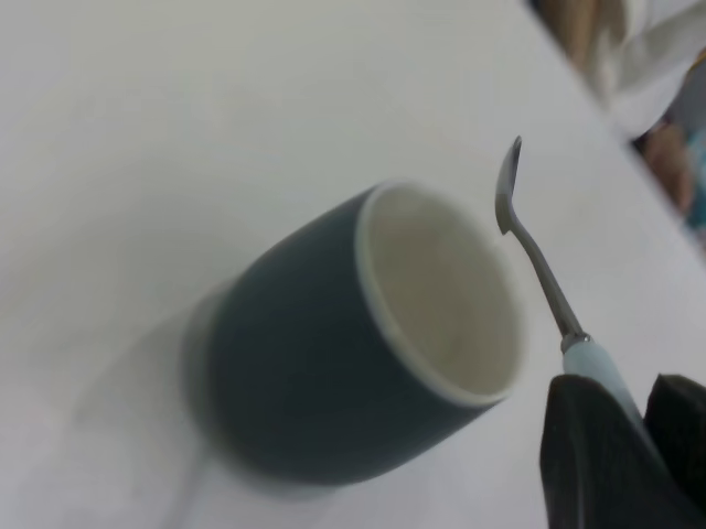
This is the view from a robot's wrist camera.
Operator: Distance of the spot at pixel (232, 57) from the lens? Answer in millimetres. Return JSON.
Robot: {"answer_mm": 351}
Operator: Checking: how far is the spot at pixel (131, 346) from my camera right now? Answer in millimetres. Return JSON.
Robot: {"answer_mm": 237}
Operator: Distance to the spot at pixel (364, 92) exceeds distance to the spot at pixel (344, 492) by how much? Answer in millimetres. Return JSON.
Robot: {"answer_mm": 150}
Operator: I need to know: is the spot at pixel (203, 317) over 200 mm from the camera? Return JSON.
Robot: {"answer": true}
